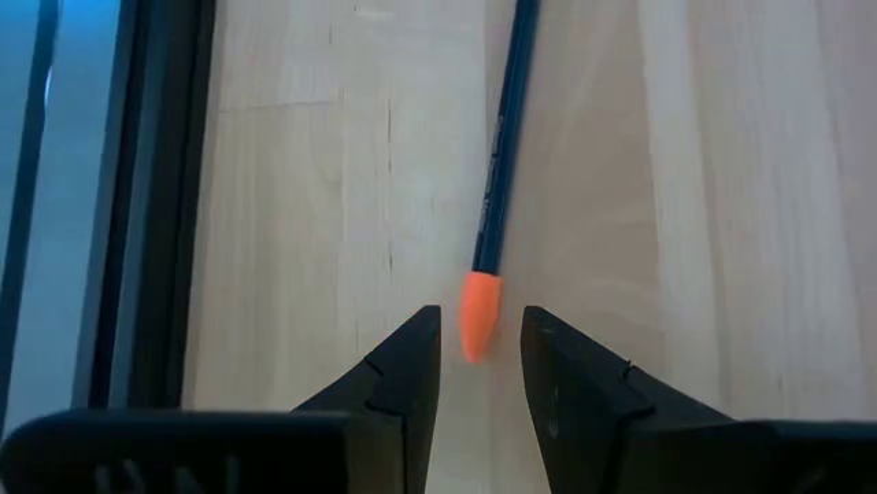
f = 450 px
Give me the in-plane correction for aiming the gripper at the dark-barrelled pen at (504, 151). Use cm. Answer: right 0.9 centimetres, up 3.8 centimetres
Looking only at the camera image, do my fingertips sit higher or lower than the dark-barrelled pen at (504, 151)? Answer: lower
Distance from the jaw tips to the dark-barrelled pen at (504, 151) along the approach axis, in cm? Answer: 4.1 centimetres
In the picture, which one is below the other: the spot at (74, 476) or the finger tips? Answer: the spot at (74, 476)
